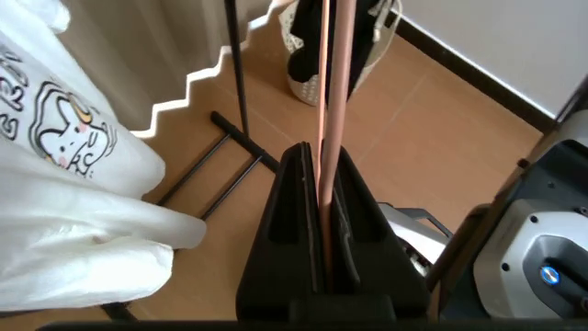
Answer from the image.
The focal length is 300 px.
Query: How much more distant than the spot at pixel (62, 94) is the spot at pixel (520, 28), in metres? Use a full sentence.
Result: Along the depth axis, the spot at pixel (520, 28) lies beyond the spot at pixel (62, 94) by 0.78m.
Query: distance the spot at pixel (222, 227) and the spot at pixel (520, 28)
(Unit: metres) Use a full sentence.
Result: A straight line from the spot at pixel (222, 227) to the spot at pixel (520, 28) would be 1.43m long.
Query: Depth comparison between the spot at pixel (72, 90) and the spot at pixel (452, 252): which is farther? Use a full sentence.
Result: Of the spot at pixel (72, 90) and the spot at pixel (452, 252), the one sitting further away is the spot at pixel (72, 90).
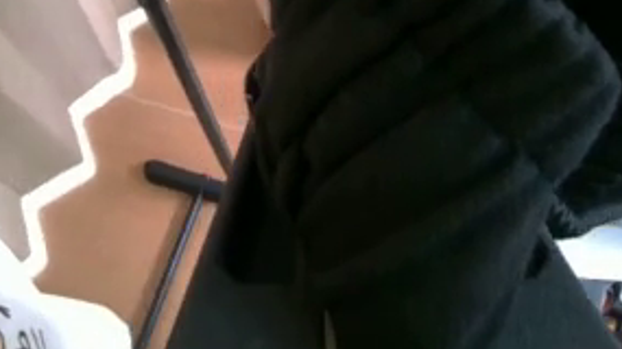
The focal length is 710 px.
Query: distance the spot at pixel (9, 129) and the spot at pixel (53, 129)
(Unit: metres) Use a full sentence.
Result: A straight line from the spot at pixel (9, 129) to the spot at pixel (53, 129) would be 0.12m long.
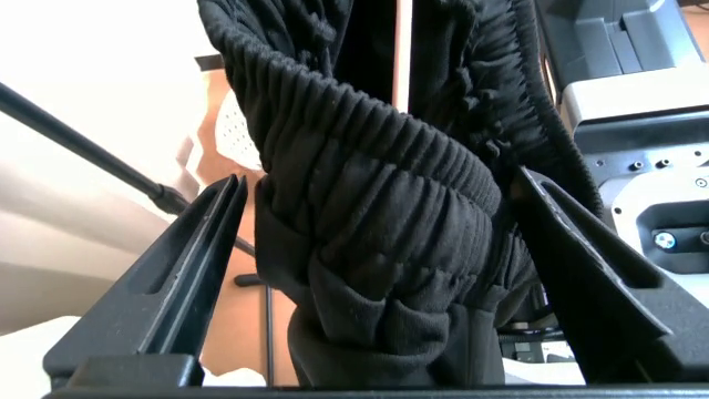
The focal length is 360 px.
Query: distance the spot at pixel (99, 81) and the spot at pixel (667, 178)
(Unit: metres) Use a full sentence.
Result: A straight line from the spot at pixel (99, 81) to the spot at pixel (667, 178) would be 1.04m long.
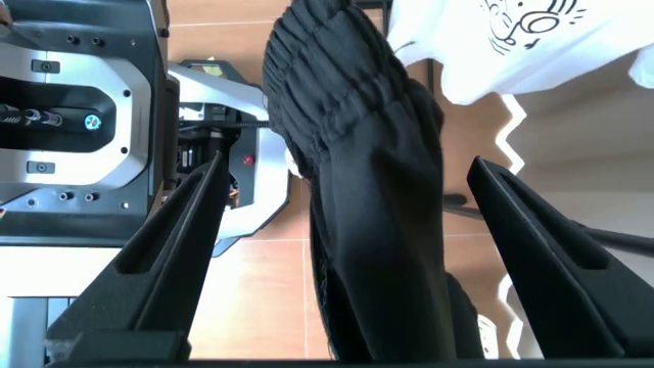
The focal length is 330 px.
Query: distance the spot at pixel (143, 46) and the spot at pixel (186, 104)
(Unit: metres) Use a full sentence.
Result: A straight line from the spot at pixel (143, 46) to the spot at pixel (186, 104) would be 0.67m long.
